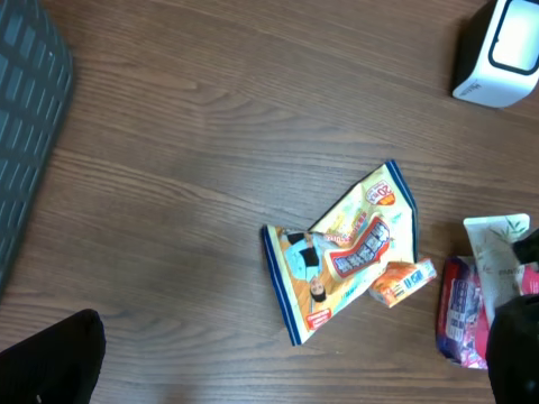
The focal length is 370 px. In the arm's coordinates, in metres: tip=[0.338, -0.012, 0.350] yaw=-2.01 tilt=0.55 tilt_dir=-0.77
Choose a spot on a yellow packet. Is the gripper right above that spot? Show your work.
Yellow packet: pixel (329, 259)
Going straight down, the gripper lands at: (231, 246)
Gap right in the picture ≈ 0.110 m
Gap up in the picture ≈ -0.013 m
Picture right, in the arm's axes = (cos(yaw), sin(yaw)) = (cos(-2.01), sin(-2.01)) = (-0.425, -0.905)
Picture up, in the arm's axes = (-sin(yaw), cos(yaw)) = (0.905, -0.425)
Move = gap right · picture right + gap up · picture up = 0.110 · (-0.425, -0.905) + (-0.013) · (0.905, -0.425) = (-0.059, -0.094) m
Target = tip + move = (0.338, -0.012) + (-0.059, -0.094) = (0.279, -0.106) m
Length of the move = √((-0.059)² + (-0.094)²) = 0.111 m
Lined up (within 0.02 m)? 0.111 ≥ 0.02, so no
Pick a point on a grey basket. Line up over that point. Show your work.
Grey basket: pixel (0, 56)
Going straight down, the gripper lands at: (231, 246)
Gap right in the picture ≈ -0.183 m
Gap up in the picture ≈ 0.152 m
Picture right, in the arm's axes = (cos(yaw), sin(yaw)) = (cos(-2.01), sin(-2.01)) = (-0.425, -0.905)
Picture up, in the arm's axes = (-sin(yaw), cos(yaw)) = (0.905, -0.425)
Move = gap right · picture right + gap up · picture up = -0.183 · (-0.425, -0.905) + 0.152 · (0.905, -0.425) = (0.215, 0.101) m
Target = tip + move = (0.338, -0.012) + (0.215, 0.101) = (0.553, 0.089) m
Length of the move = √(0.215² + 0.101²) = 0.238 m
Already lined up (within 0.02 m)? 0.238 ≥ 0.02, so no
